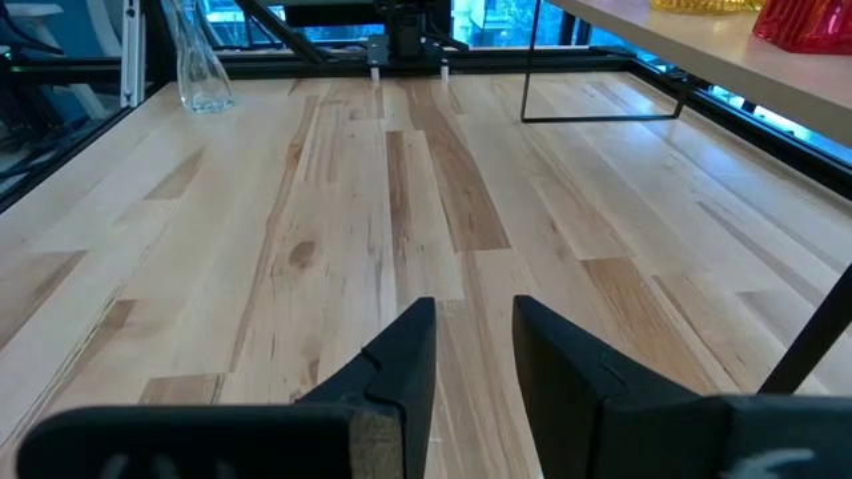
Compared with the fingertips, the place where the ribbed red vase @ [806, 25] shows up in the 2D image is higher.
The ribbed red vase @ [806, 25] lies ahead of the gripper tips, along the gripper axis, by 13.8 centimetres.
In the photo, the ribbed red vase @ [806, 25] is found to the right of the gripper.
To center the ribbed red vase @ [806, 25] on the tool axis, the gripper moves 17.1 centimetres right and 8.0 centimetres up.
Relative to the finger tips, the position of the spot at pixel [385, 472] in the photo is lower.
